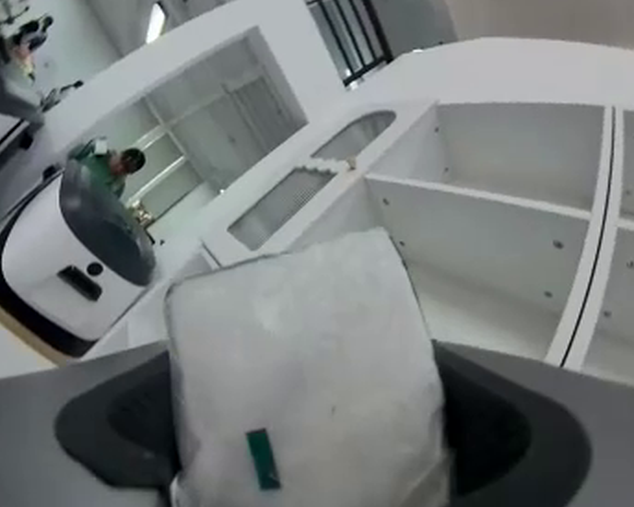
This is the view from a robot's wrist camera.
Relative to the camera, the point at (445, 52) sits at a depth of 5.8 ft.
The direct distance between the point at (257, 43) and the point at (336, 91) works out to 2.3 ft.
The point at (308, 203) and the point at (87, 13) sit about 21.4 ft from each other.
